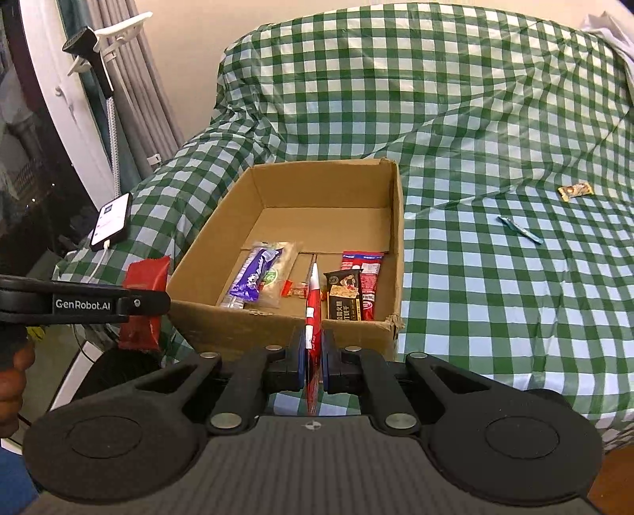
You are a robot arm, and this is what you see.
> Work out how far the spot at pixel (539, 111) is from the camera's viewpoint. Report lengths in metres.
The camera is 0.499 m from the spot at pixel (539, 111).
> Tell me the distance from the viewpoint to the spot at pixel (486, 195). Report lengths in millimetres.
I'd say 545 mm.
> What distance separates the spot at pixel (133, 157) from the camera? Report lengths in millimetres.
Looks like 837 mm.
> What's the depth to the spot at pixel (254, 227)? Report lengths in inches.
22.4 in, roughly.
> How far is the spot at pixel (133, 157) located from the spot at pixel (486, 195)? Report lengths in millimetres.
Around 1055 mm, point to point.
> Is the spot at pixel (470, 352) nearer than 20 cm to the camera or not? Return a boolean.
false
